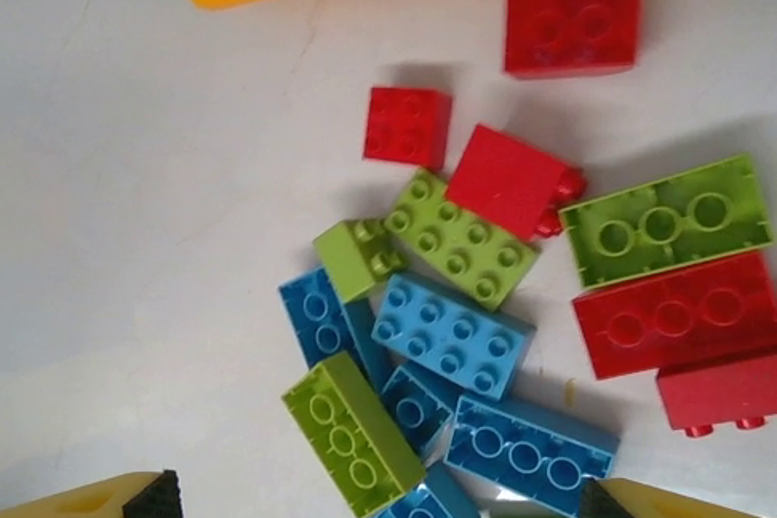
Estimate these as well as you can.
Considering only the image's vertical axis, to reach the green lego at pixel (x=702, y=215), which way does the blue lego at pixel (x=435, y=515) need to move?
Up
Is the green lego at pixel (x=702, y=215) narrow enough for fingers limited to a 18 mm opening?
No
For the red lego at pixel (x=571, y=27) to end up at the green lego at pixel (x=702, y=215), does it shift right or left?
Right
Up or down in the image: which way must the red lego at pixel (x=571, y=27) move to reach the green lego at pixel (x=702, y=215)?
Down
With the blue lego at pixel (x=435, y=515) as the goal, is the required motion of the red lego at pixel (x=571, y=27) to the left or to the right in the image?
Left
